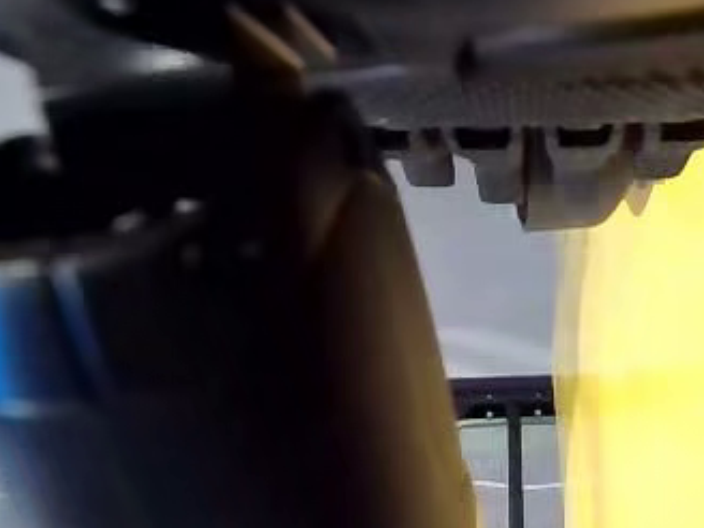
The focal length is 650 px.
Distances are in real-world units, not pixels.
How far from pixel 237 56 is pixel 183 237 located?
0.064 ft

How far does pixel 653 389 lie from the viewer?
0.157m

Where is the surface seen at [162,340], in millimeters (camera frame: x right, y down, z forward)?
(-14, 6, 52)

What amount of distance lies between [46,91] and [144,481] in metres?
0.034

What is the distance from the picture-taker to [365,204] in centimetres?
6.4

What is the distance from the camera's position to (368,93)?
71 mm

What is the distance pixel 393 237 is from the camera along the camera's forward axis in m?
0.067

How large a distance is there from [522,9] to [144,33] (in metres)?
0.033

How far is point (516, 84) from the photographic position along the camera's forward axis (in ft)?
0.216

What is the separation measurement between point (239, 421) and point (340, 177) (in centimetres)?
2.3

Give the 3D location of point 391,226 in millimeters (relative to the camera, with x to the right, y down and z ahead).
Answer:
(4, -4, 67)

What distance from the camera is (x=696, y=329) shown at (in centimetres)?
13.2

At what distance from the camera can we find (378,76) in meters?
0.068

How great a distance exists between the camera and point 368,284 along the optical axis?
0.201ft

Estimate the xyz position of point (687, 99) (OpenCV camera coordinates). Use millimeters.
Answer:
(37, -18, 67)

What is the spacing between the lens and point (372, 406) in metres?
0.061

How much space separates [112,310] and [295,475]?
2.0 centimetres

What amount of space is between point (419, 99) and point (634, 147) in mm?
47
